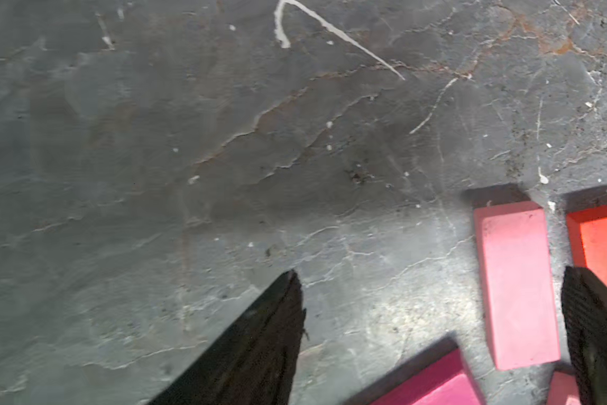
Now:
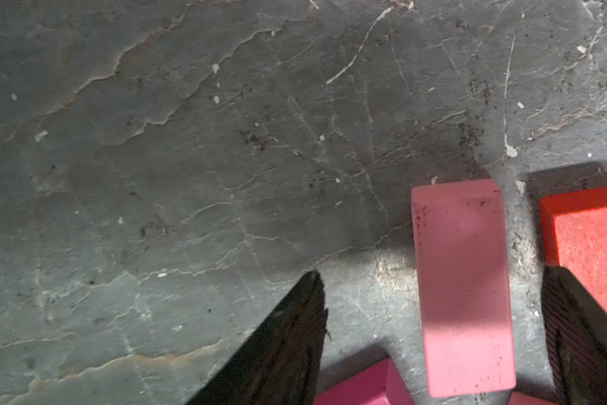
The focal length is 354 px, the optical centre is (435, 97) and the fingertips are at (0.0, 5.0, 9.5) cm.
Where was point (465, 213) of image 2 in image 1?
[513, 227]
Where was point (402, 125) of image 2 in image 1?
[465, 162]
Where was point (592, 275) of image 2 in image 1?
out of view
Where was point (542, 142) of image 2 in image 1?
[565, 172]
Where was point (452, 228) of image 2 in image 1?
[504, 239]
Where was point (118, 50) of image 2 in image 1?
[258, 113]
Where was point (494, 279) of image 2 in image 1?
[539, 276]
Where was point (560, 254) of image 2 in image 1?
[586, 256]
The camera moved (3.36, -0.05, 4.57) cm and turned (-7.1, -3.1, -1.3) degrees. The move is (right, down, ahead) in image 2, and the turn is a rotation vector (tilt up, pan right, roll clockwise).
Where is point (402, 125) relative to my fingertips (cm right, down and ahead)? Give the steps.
Match in image 1: (465, 162)
Lens distortion: small
Corrected for the turn = (465, 162) rotated by (7.1, 3.1, 1.3) degrees = (483, 119)
Parallax in x = 483 − 402 = 81 px
Pixels from centre = 483 − 435 = 48 px
Depth = (focal length × move right − pixels from centre × move ahead) / parallax = (354 × 3.36 − 48 × 4.57) / 81 = (1189.44 − 219.36) / 81 = 970.08 / 81 = 12.0 cm
Right of the camera = (x − centre x) × depth / focal length = (402 − 435) × 12.0 / 354 = -1.1 cm
Down from the camera = (y − centre y) × depth / focal length = (125 − 97) × 12.0 / 354 = 0.9 cm
From the fingertips = (right, down, depth) − fingertips = (-1.1, 0.9, 12.0) − (0.0, 5.0, 9.5) = (-1.1, -4.1, 2.5) cm
Between the fingers? no
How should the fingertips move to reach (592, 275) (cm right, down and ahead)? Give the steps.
Match in image 1: out of view, so can't triangulate
Depth by eye ≈ 11.0 cm
Right of the camera ≈ 4.9 cm
Down from the camera ≈ 5.2 cm
From the fingertips = (right, down, depth) − fingertips = (4.9, 5.2, 11.0) − (0.0, 5.0, 9.5) = (4.9, 0.2, 1.5) cm
Between the fingers? maybe
